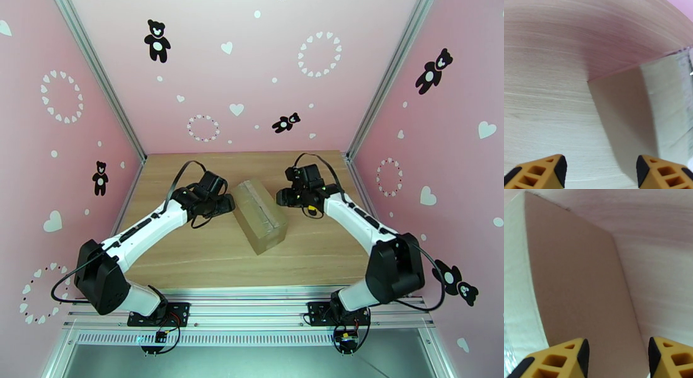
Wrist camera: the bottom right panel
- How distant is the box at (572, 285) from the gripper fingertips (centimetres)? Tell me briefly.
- 6.7 cm away.
